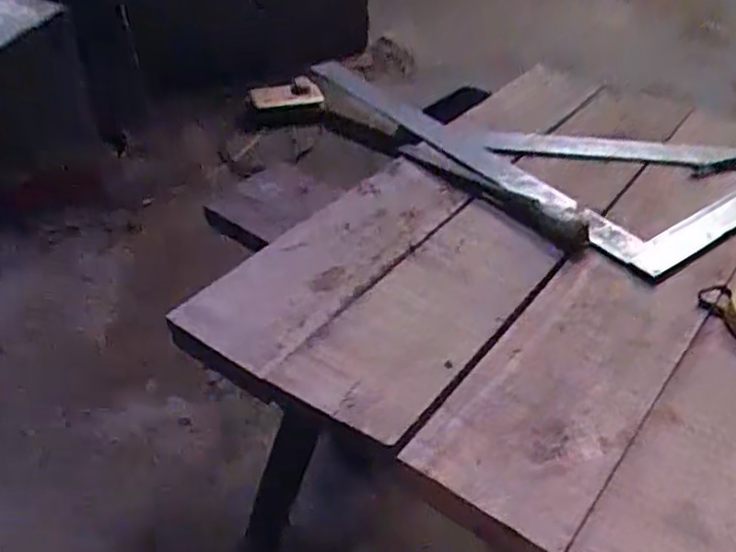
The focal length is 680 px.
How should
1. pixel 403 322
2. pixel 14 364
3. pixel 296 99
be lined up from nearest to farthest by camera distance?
1. pixel 403 322
2. pixel 14 364
3. pixel 296 99

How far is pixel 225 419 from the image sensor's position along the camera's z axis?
1.161m

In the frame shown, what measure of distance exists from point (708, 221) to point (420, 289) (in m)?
0.321

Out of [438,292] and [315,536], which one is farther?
[315,536]

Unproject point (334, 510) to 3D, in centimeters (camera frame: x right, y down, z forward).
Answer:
(-5.0, 35.2, 100.5)

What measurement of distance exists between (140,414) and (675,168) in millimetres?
916

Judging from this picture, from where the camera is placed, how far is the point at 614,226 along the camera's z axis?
69.2 cm

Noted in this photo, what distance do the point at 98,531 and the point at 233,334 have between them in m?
0.662

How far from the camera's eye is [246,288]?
2.109ft

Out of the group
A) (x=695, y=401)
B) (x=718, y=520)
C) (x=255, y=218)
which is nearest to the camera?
(x=718, y=520)

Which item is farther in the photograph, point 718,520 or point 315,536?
point 315,536

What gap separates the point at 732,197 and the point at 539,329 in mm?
315

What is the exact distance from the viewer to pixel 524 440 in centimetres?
50.5

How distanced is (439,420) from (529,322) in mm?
137

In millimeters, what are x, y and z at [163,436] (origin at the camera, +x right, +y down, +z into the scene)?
(-346, 272, 1158)

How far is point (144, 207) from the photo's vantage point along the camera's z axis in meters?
1.530

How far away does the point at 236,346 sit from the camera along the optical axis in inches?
22.91

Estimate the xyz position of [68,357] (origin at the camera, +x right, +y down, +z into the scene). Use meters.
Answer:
(-0.554, 0.151, 1.283)

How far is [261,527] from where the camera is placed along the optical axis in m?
1.023

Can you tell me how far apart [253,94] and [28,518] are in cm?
109.5

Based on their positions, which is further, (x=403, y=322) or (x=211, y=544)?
(x=211, y=544)

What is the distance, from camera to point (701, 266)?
0.646 meters

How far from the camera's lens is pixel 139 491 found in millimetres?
1106
